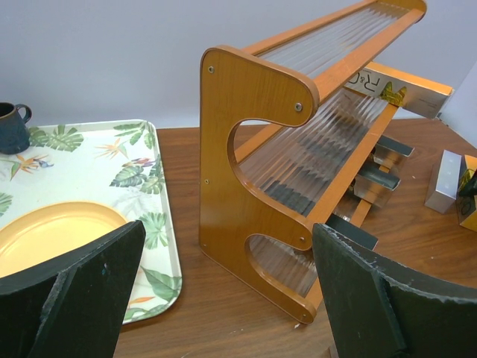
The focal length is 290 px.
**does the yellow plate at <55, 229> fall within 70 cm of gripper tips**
Yes

